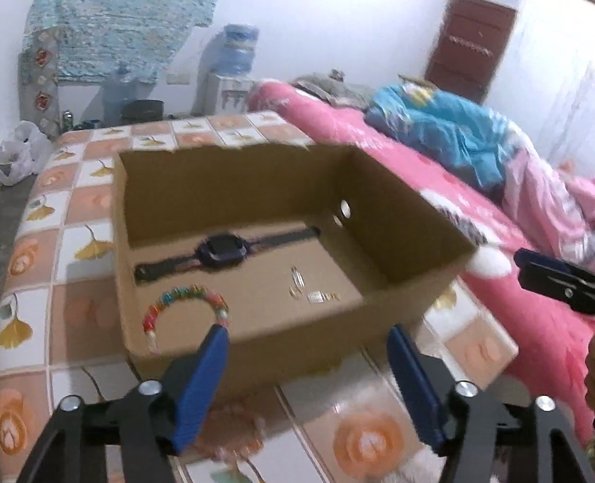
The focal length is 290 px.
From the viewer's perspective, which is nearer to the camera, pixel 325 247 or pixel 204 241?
pixel 204 241

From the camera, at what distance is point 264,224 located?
0.38 meters

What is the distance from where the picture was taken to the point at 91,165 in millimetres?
411

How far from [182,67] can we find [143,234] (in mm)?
1990

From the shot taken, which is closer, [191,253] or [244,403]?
[244,403]

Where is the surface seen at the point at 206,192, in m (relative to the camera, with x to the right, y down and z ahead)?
(-0.102, -0.056, 0.316)

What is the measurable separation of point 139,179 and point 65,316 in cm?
15.6

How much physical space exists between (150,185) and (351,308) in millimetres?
234

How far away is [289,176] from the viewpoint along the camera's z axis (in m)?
0.36

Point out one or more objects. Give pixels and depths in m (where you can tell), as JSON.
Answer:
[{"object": "water dispenser", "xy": [232, 67]}, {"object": "dark watch", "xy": [223, 248], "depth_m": 0.310}, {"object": "blue quilt", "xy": [442, 129], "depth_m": 0.703}, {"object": "multicoloured bead bracelet", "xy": [185, 301]}, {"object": "open cardboard box", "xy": [404, 219], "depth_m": 0.324}]

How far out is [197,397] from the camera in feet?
0.24

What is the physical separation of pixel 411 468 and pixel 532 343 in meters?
0.29

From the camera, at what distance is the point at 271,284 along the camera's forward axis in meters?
0.31

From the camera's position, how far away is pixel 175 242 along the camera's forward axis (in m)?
0.32

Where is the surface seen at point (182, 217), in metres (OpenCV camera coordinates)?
(-0.132, -0.028, 0.319)

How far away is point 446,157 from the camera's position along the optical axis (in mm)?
705

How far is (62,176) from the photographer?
36.9 cm

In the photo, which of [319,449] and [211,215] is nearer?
[319,449]
